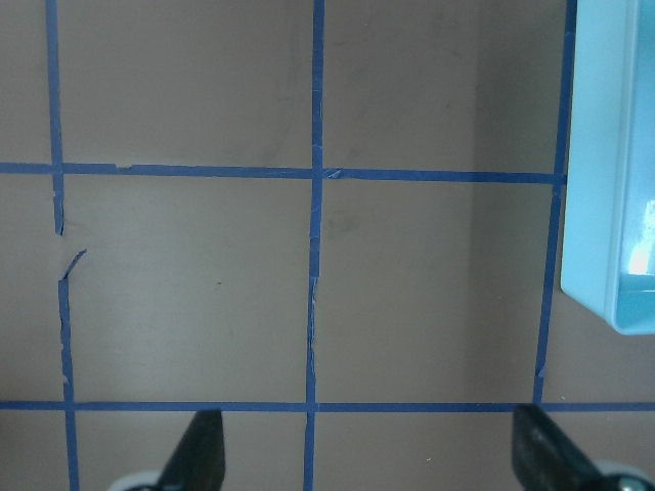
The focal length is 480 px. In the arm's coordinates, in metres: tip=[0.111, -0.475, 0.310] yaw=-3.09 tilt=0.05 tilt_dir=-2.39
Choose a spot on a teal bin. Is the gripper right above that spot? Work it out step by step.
Teal bin: pixel (608, 256)
Going straight down, the gripper lands at: (330, 279)
Offset right in the picture ≈ 0.232 m
Offset up in the picture ≈ 0.024 m
Picture right, in the arm's axes = (cos(yaw), sin(yaw)) = (cos(-3.09), sin(-3.09)) = (-0.999, -0.052)
Picture up, in the arm's axes = (-sin(yaw), cos(yaw)) = (0.052, -0.999)
Move = offset right × picture right + offset up × picture up = 0.232 × (-0.999, -0.052) + 0.024 × (0.052, -0.999) = (-0.231, -0.036) m
New position = tip + move = (0.111, -0.475) + (-0.231, -0.036) = (-0.120, -0.511) m
Length of the move = √((-0.231)² + (-0.036)²) = 0.234 m
Lined up (within 0.02 m)? 0.234 ≥ 0.02, so no
